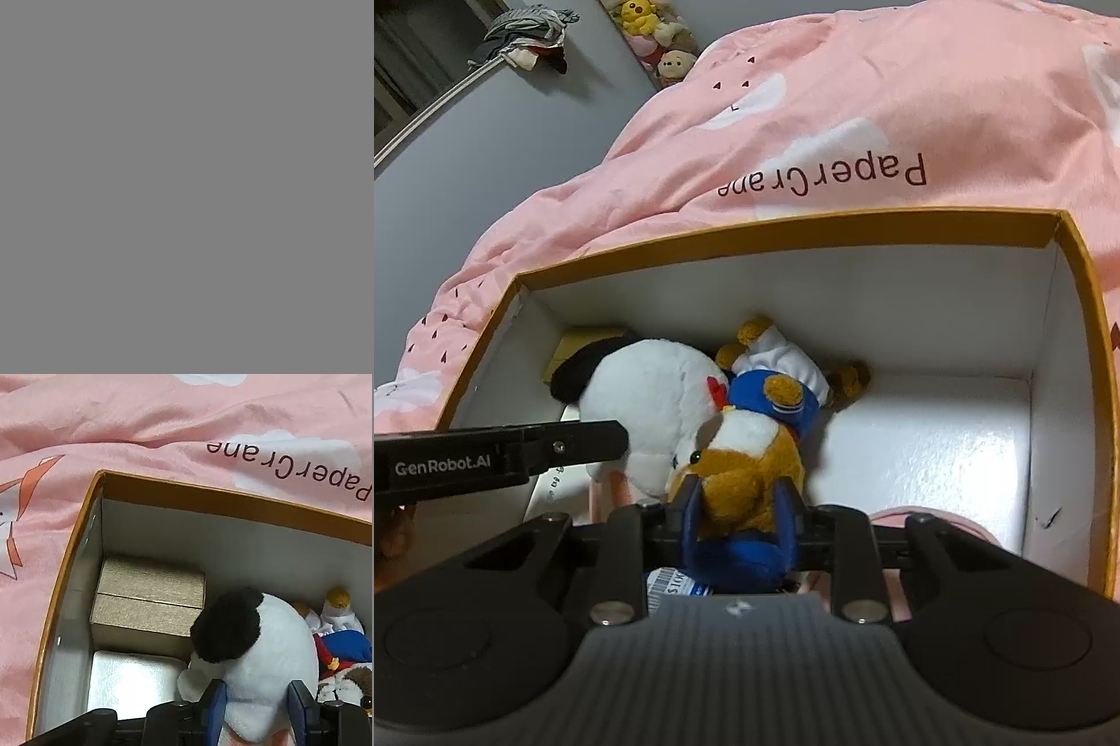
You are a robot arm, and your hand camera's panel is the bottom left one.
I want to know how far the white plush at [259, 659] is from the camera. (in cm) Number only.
15.0
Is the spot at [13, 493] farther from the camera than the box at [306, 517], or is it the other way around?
spot at [13, 493]
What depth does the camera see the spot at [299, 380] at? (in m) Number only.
0.381
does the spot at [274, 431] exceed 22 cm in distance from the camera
yes
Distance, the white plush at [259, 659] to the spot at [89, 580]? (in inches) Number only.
3.5
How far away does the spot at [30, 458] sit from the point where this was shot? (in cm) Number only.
27.4
